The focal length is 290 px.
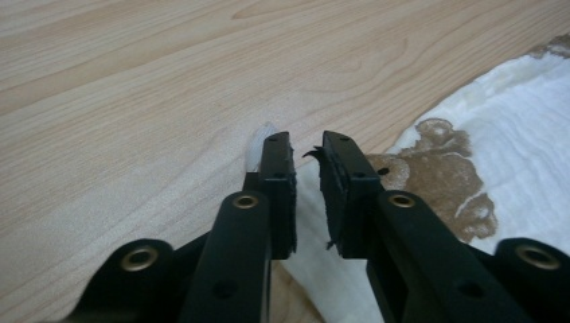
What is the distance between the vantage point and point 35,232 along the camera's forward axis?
111mm

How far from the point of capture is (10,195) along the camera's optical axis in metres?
0.116

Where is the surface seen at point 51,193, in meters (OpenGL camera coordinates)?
(-0.095, -0.013, -0.118)

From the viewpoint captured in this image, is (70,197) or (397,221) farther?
(70,197)

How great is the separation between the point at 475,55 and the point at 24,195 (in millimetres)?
240

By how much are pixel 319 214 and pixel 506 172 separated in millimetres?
103

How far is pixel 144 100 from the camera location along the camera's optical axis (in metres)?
0.140

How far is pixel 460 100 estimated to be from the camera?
0.159 m

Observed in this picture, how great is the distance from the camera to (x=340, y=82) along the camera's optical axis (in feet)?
0.512

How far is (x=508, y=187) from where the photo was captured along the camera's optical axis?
0.140 m

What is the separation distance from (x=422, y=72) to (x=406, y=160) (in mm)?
66

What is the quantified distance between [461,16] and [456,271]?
0.646ft

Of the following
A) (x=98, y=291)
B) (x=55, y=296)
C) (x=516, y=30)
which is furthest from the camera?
(x=516, y=30)

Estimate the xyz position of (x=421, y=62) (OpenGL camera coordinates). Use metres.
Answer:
(0.079, 0.057, -0.168)

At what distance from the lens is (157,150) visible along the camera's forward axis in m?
0.130

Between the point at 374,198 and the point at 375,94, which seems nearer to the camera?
the point at 374,198

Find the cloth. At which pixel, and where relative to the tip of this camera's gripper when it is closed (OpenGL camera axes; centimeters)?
(524,121), offset (12.1, 2.4, -4.6)

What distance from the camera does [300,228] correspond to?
0.114 m
